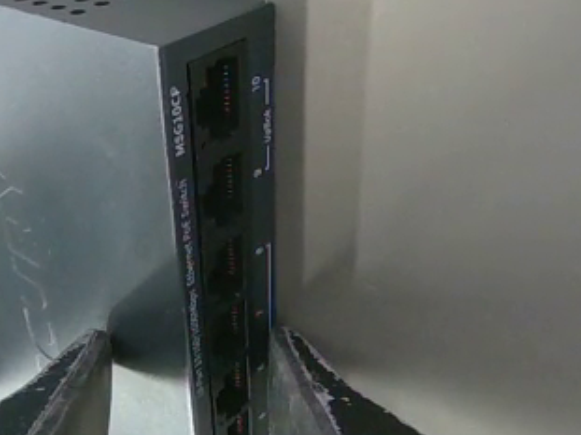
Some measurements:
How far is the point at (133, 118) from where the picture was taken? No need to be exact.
4 inches
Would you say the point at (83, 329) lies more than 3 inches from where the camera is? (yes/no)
yes
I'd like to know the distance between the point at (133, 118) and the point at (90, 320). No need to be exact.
2 inches
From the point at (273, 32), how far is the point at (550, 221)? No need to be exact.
2 inches
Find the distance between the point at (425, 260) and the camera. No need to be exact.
5 inches
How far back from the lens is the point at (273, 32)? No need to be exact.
5 inches
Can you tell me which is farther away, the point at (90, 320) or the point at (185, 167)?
the point at (90, 320)
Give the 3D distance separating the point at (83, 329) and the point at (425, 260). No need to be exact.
3 inches
